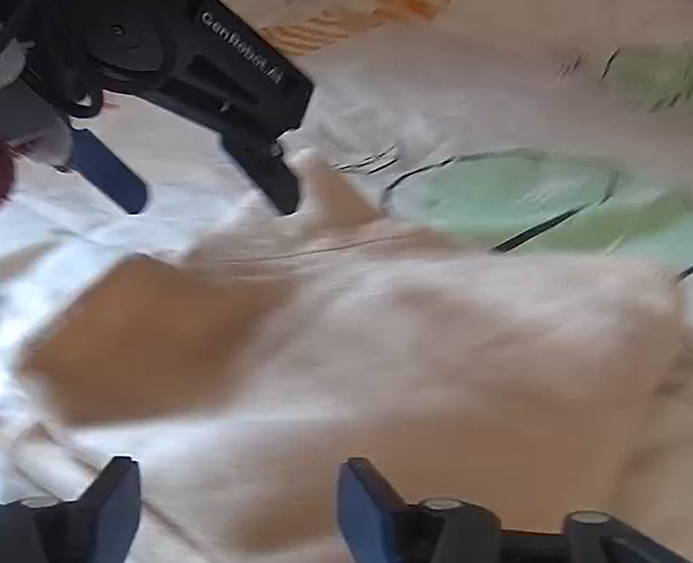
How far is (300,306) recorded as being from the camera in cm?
26.0

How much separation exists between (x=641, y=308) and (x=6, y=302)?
0.932ft

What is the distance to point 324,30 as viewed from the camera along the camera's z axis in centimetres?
84.6

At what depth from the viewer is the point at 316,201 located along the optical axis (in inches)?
12.73

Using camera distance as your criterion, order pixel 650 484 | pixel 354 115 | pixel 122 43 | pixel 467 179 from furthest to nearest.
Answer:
1. pixel 354 115
2. pixel 467 179
3. pixel 650 484
4. pixel 122 43

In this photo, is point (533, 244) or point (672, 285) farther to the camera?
point (533, 244)

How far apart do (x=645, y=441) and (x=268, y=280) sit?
0.164 meters

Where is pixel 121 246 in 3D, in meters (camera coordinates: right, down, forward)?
(-0.119, -0.019, 0.349)

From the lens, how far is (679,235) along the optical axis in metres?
0.429

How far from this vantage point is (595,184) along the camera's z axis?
516 millimetres

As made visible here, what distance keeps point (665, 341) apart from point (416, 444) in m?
0.136

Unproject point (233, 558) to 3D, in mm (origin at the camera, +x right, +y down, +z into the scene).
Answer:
(-26, 68, 156)

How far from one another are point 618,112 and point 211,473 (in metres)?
0.677

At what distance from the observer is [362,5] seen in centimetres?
98.9

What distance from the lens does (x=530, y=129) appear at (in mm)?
611

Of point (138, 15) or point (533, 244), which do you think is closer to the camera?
point (138, 15)

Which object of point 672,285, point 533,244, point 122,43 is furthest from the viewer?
point 533,244

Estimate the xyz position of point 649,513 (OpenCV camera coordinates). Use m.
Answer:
(0.108, 0.077, 0.210)

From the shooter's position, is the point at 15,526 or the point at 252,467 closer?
the point at 15,526

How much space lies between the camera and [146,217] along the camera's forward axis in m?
0.382

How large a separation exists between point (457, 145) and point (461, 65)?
265mm

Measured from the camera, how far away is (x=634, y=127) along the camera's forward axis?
66.7cm

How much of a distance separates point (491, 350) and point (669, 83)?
0.777m
